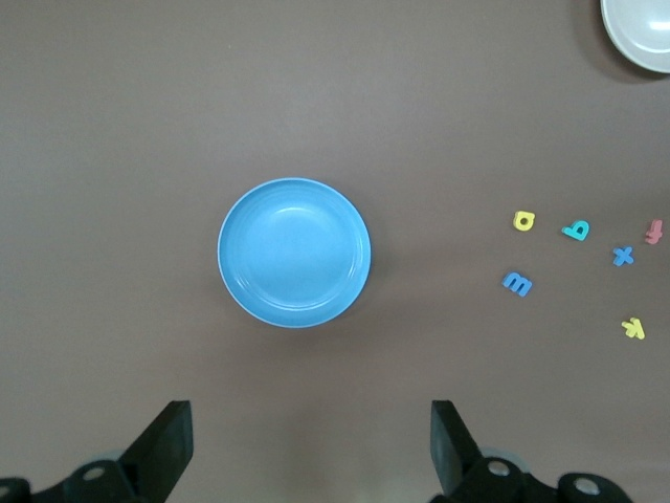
Which lies at a shorter distance from the camera: the blue plate @ <294, 254> or the point at <107, 463>?

The point at <107, 463>

In this photo, does the point at <429, 25> lie less than 200 mm from the point the shot was taken from? Yes or no?

No

Guess how far the point at <520, 147> is from the lens.

About 530 mm

Compute the norm of the vector from the blue plate @ <294, 254> to the point at <438, 61>.

About 306 mm

the camera and the point at <438, 61> more than 690 mm apart? Yes or no?

No

camera to the point at <97, 239> distance pls

About 538 mm

Work out how far the point at <326, 93> is from the camera's viewpoint.

About 511 mm

